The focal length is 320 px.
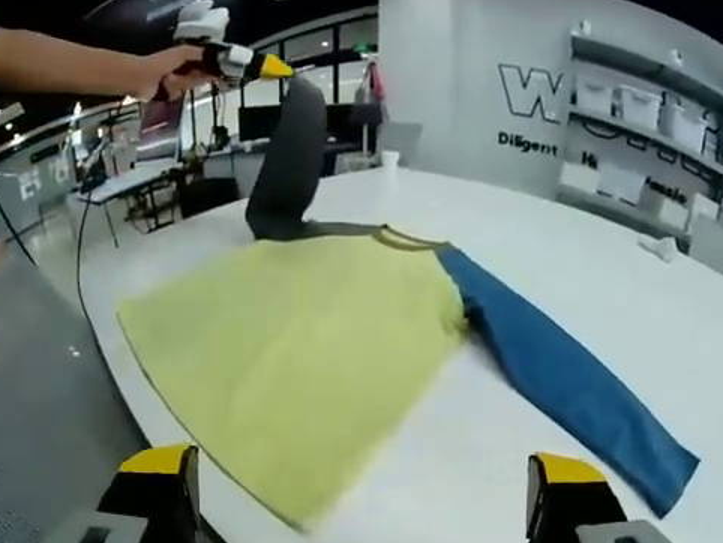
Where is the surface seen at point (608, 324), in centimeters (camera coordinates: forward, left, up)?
(31.6, -32.0, -5.8)

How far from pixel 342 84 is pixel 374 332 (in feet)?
13.304

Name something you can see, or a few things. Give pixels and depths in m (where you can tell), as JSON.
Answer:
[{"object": "white table", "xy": [699, 324]}, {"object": "blue sleeve", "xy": [564, 377], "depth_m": 0.239}, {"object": "grey sleeve", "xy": [287, 159], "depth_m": 0.424}]

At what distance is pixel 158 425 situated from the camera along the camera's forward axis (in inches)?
7.59

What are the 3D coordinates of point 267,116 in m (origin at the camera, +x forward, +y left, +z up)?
(2.802, 0.913, 1.570)

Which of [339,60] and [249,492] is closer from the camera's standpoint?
[249,492]

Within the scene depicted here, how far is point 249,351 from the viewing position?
275 millimetres

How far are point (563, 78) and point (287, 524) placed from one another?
2.957 meters

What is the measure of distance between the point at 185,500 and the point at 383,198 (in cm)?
76.9

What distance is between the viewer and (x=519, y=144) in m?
2.297

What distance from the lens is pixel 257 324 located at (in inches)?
12.33

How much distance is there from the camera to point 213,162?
8.536 feet

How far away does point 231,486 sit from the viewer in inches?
6.15

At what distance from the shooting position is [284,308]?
341 mm

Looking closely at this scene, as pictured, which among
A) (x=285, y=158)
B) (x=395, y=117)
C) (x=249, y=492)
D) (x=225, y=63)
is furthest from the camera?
(x=395, y=117)

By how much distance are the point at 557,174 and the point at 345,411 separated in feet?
8.921

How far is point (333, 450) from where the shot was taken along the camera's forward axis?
0.187 metres

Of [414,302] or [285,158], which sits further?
[285,158]
